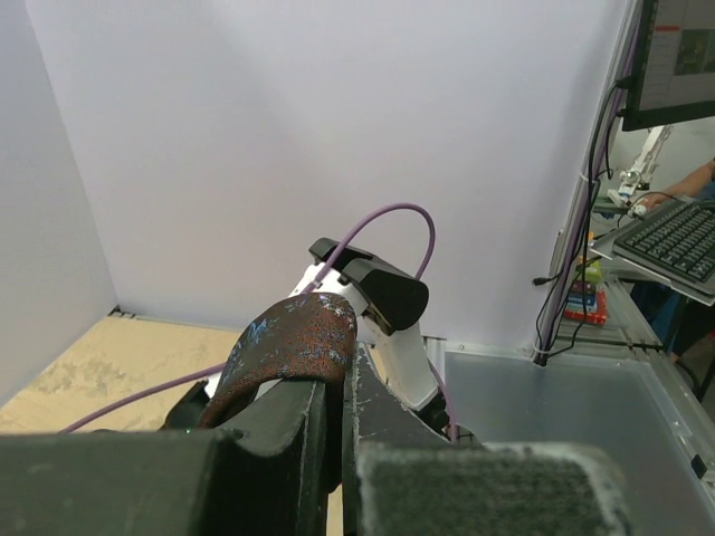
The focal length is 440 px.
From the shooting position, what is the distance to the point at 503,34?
2.238 feet

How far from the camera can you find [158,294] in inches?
42.19

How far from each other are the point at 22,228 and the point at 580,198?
40.47 inches

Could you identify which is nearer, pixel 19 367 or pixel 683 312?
pixel 19 367

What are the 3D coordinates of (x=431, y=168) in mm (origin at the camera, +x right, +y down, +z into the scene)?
(124, -192, 808)

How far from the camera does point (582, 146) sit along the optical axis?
74.8cm

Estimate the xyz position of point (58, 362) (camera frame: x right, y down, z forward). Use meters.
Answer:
(-0.642, 0.190, 0.902)

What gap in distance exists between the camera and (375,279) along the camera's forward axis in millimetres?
443

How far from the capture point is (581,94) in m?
0.71

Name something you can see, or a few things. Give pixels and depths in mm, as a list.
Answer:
- brown-maroon speckled fabric necktie [296,335]: 123 mm

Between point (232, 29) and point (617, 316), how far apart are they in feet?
3.60

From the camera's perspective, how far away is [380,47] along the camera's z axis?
2.362 ft

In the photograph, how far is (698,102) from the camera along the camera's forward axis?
2.099 feet

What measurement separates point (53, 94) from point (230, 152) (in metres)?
0.36

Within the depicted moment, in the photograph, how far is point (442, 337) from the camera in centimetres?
100.9

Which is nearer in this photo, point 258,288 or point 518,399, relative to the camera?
point 518,399

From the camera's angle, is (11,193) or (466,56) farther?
(11,193)

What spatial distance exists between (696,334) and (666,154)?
112.1 centimetres
